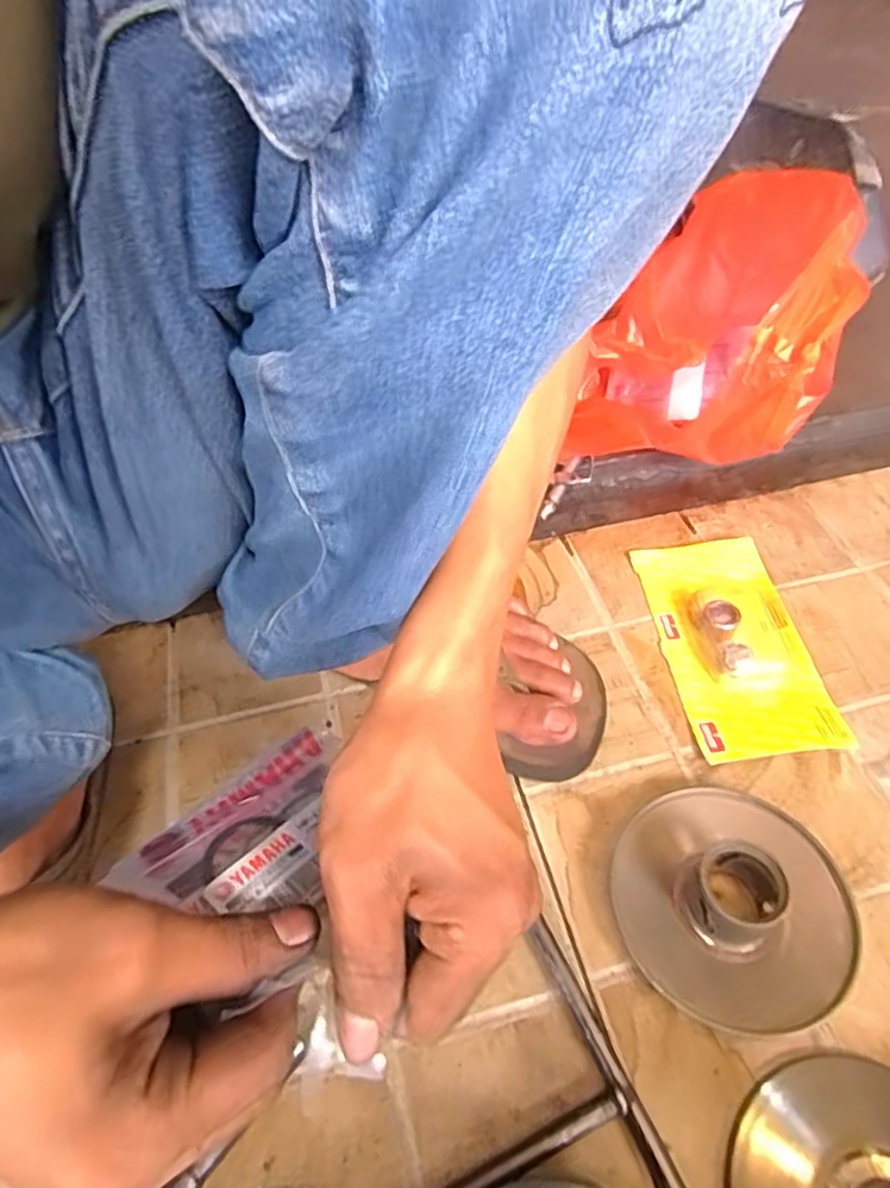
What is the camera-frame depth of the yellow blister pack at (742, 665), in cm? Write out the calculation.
Edge pixels: (698, 542), (781, 755)
Real size across the line of sight ≈ 15.4 cm
Apparent size = √((781 - 698)² + (755 - 542)²) = 229 px
Focal length ≈ 690 px
Depth = focal length · real size / apparent size = 690 · 15.4 / 229 = 46.4 cm
